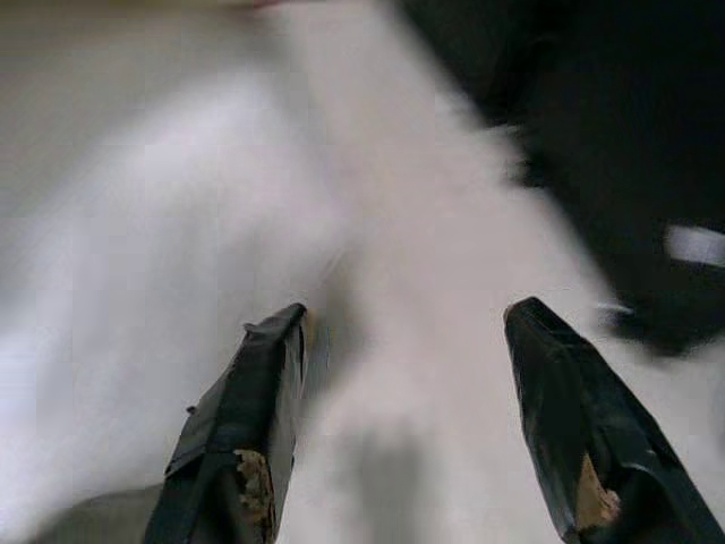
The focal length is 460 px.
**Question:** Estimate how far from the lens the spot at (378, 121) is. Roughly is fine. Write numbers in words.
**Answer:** Thirty-five inches

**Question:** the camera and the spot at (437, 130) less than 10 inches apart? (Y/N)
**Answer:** N

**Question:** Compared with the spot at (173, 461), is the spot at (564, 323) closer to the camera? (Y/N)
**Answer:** N

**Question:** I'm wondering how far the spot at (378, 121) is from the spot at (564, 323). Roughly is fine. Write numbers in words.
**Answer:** Thirty-four inches

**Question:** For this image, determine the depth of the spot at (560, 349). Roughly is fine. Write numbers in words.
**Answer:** Three inches

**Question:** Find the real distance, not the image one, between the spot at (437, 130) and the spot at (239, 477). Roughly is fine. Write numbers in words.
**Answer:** Thirty-five inches

